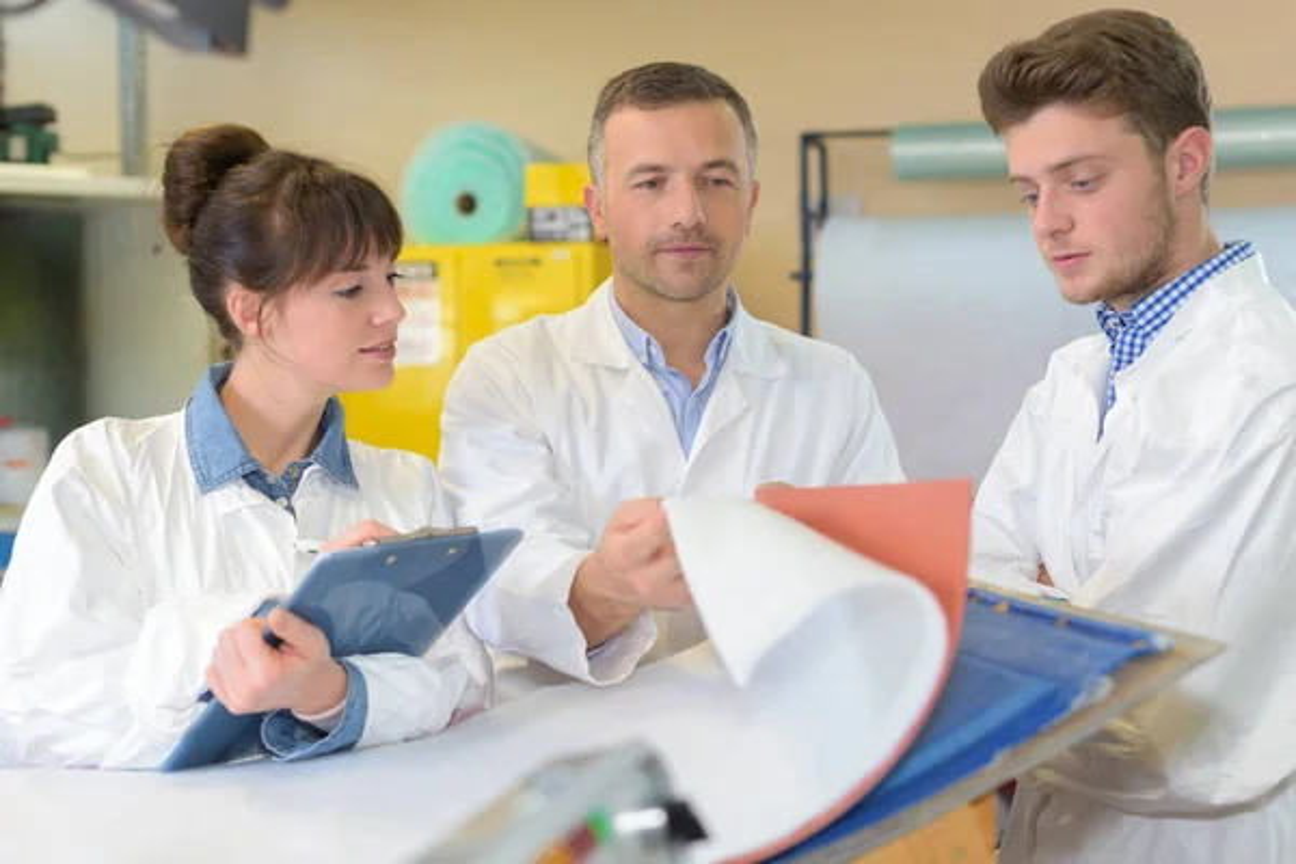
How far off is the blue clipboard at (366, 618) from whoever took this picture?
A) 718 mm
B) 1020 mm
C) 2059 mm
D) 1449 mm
D) 1449 mm

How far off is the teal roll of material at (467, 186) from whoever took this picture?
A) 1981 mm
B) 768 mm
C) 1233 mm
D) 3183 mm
D) 3183 mm

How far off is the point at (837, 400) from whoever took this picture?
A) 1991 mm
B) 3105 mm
A) 1991 mm

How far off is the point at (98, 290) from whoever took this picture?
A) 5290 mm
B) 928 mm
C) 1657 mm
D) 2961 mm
D) 2961 mm

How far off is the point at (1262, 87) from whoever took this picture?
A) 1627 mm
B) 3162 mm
B) 3162 mm

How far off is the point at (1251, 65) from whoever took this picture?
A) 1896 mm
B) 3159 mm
B) 3159 mm

